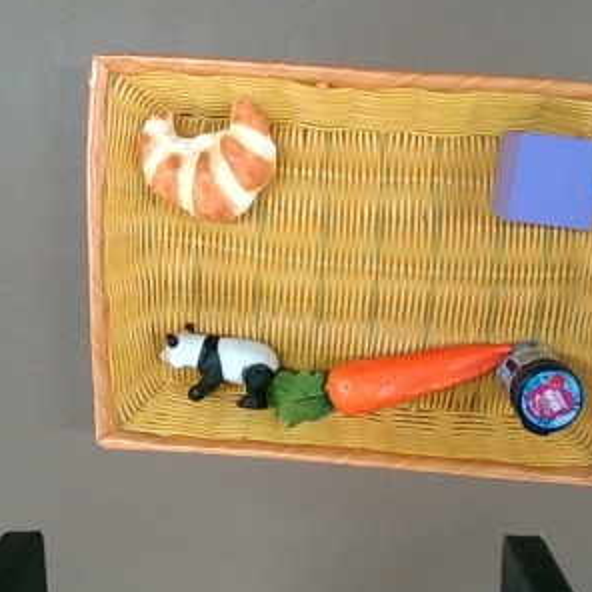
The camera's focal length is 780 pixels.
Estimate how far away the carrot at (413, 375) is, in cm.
59.2
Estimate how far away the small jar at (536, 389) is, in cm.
53.6
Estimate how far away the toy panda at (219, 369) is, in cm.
60.6
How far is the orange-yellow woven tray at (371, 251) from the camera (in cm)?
55.5
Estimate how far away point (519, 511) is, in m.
0.634
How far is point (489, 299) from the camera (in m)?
0.603
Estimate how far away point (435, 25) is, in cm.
58.1
